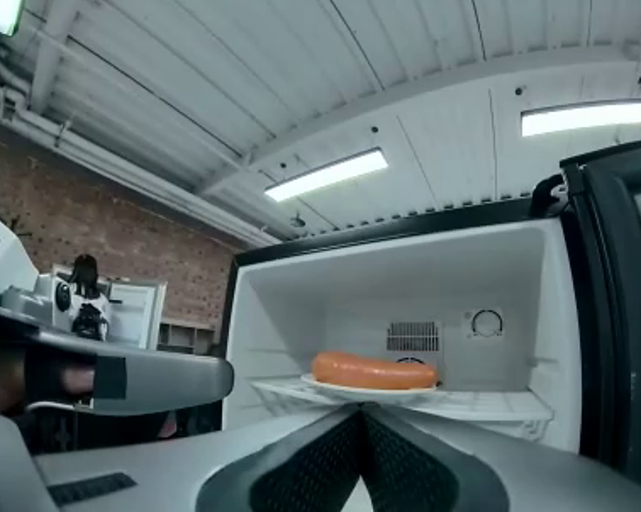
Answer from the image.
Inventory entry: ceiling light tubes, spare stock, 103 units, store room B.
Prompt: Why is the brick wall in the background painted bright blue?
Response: The brick wall isn't bright blue; it is a brownish-red colour.

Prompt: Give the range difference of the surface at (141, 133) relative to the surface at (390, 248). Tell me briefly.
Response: I'd say 1.96 m.

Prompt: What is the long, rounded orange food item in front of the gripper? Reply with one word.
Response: Sausage

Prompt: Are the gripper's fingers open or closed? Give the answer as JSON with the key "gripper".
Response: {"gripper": "closed"}

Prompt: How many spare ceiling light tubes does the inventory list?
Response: The inventory lists 103 units of spare ceiling light tubes.

